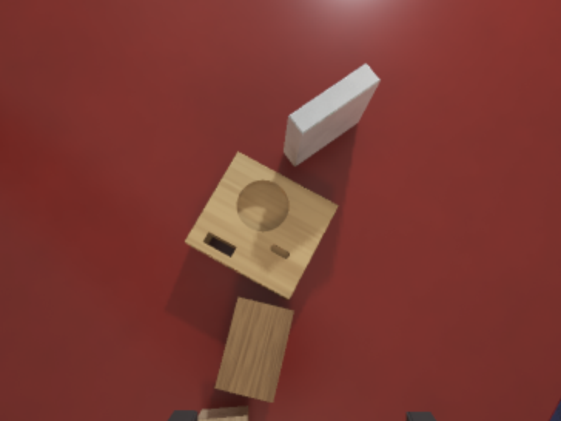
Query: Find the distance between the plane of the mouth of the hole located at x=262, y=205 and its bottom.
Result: 1.1 centimeters
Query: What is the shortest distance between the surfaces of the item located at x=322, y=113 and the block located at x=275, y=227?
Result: 1.5 centimeters
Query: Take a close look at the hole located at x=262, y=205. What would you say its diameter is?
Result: 3.3 centimeters
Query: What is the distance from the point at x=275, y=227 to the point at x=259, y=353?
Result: 8.0 centimeters
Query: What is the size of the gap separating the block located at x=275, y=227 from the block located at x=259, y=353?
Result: 0.5 centimeters
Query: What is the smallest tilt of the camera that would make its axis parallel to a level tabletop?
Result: 80 degrees
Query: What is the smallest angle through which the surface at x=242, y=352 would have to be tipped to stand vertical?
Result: 90 degrees
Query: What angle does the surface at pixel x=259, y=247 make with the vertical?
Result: 90 degrees
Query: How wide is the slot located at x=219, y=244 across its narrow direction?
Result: 0.7 centimeters
